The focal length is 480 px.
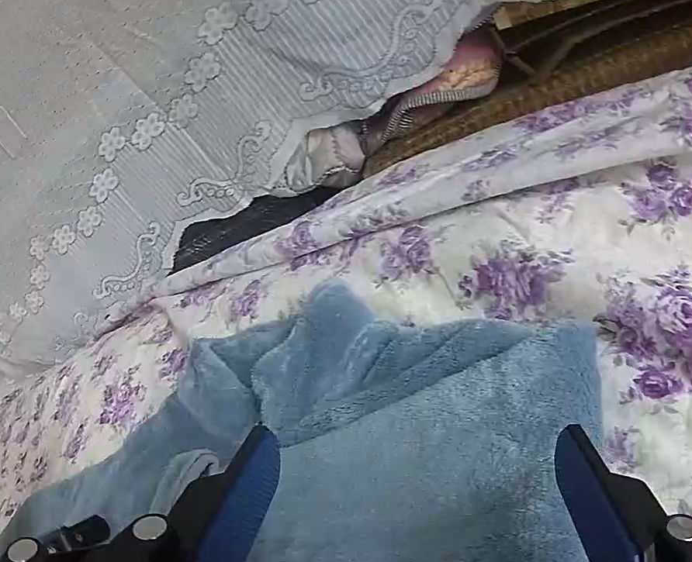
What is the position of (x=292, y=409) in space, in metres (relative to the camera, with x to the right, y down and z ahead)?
(-0.032, 0.074, 0.268)

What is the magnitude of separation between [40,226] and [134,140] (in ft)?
0.74

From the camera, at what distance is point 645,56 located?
349mm

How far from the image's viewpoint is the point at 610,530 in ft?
0.23

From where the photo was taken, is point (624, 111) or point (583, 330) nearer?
point (583, 330)

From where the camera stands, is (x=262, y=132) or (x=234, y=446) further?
(x=262, y=132)

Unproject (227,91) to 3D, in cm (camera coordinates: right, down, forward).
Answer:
(-13.3, -20.4, 47.9)

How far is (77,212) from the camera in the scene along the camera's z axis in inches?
23.56

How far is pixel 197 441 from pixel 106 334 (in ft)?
1.35

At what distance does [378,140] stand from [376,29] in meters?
0.12

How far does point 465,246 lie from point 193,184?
415mm

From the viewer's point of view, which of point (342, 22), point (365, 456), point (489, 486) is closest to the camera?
point (489, 486)

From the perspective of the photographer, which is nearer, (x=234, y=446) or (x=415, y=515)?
(x=415, y=515)

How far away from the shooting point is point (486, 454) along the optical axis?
0.570 ft

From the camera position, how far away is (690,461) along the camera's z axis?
0.13 meters

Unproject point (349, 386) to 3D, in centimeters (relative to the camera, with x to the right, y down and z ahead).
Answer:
(0.1, 5.6, 25.3)

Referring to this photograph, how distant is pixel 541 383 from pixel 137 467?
29.8 centimetres

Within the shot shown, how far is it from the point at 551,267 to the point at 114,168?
0.55 metres

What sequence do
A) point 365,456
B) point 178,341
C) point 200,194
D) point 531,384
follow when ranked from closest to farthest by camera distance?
1. point 531,384
2. point 365,456
3. point 178,341
4. point 200,194

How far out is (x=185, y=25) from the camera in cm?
44.3

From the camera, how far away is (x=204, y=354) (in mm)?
331

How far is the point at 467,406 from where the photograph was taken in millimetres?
194

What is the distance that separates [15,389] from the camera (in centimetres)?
79.4
